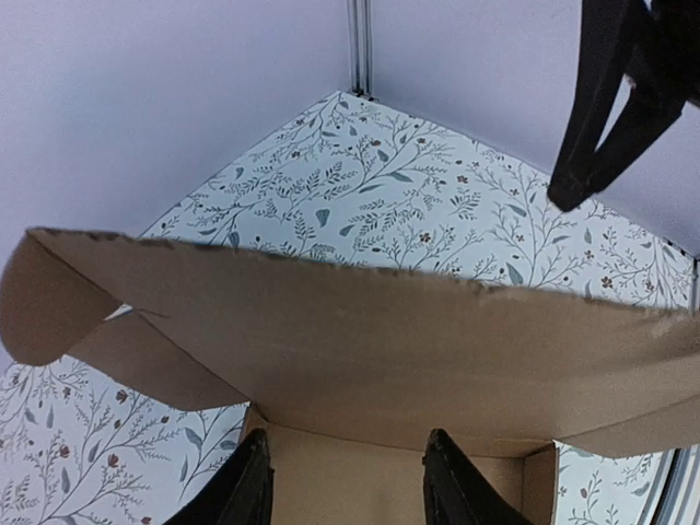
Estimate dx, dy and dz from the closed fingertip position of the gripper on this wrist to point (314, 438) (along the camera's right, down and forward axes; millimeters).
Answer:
(-31, 116, 225)

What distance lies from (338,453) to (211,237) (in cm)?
31.1

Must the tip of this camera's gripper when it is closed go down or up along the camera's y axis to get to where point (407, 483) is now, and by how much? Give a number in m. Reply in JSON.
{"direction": "down", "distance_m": 0.150}

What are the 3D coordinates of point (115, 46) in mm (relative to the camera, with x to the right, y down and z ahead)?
(-259, -235, 316)

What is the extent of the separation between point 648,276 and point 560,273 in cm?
15.2

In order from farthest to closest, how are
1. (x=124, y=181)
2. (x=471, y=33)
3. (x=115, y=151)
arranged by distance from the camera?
(x=471, y=33)
(x=124, y=181)
(x=115, y=151)

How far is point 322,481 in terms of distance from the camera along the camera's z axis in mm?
293

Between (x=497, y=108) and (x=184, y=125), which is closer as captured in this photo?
(x=184, y=125)

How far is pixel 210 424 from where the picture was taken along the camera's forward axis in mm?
328

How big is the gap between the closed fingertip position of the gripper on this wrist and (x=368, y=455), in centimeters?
25.0

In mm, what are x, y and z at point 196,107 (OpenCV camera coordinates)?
(-207, -204, 457)

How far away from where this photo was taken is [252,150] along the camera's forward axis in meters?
0.577

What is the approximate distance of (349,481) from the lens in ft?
0.962

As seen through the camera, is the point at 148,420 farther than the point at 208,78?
No

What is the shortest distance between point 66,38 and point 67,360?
37.6cm

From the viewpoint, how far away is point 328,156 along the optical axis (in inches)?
21.82

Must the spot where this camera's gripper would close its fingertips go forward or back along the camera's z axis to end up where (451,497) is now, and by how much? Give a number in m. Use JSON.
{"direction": "back", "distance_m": 0.025}

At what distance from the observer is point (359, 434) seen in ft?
0.934

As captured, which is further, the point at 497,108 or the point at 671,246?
the point at 497,108

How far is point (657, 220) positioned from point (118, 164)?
801mm

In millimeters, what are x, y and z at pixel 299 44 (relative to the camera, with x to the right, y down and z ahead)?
(-78, -347, 539)

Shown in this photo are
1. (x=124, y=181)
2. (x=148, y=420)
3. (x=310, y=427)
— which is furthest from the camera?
(x=124, y=181)

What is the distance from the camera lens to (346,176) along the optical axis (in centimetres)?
52.6

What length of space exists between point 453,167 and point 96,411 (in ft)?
1.875

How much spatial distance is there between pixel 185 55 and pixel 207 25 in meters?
0.049

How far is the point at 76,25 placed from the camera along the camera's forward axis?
0.867ft

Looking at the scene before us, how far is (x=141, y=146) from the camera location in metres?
0.416
